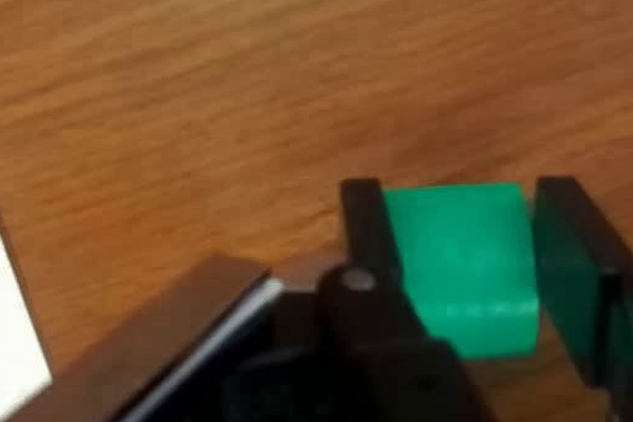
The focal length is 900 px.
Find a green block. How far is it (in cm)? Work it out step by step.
Position in the image: (458, 223)
Edge pixels: (455, 186), (471, 357)
Size in the image = √((471 − 455)² + (357 − 186)²) = 172 px
Actual size ≈ 3.2 cm
Depth = focal length × actual size ÷ size in the image = 900 × 3.2 ÷ 172 = 16.7 cm
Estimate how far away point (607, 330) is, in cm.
13.6
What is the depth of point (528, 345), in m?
0.165
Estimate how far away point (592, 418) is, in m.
0.193
